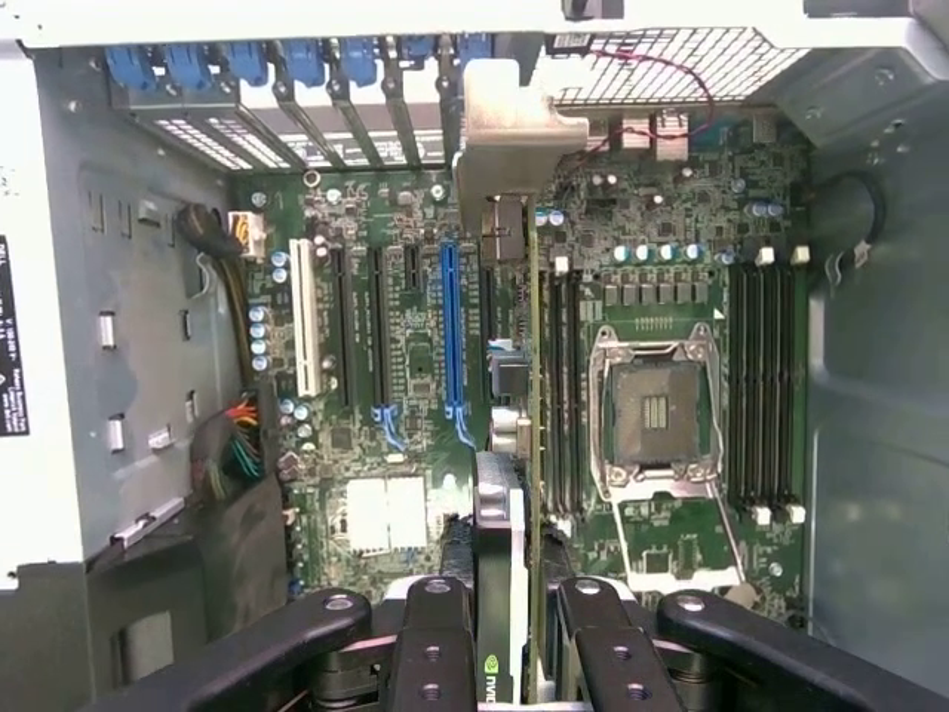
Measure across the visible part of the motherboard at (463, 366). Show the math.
Physical size ≈ 31.5 cm
Edges: (255, 365), (803, 368)
Size in the image = √((803 - 255)² + (368 - 365)²) = 548 px
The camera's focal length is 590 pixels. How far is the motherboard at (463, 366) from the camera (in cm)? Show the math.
Distance = focal length · physical size / size in the image = 590 · 31.5 / 548 = 33.9 cm
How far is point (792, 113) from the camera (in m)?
0.277
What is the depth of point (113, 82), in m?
0.214
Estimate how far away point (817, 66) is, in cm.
24.0
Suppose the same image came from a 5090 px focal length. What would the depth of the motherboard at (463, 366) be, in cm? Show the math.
Distance = focal length · physical size / size in the image = 5090 · 31.5 / 548 = 292.6 cm
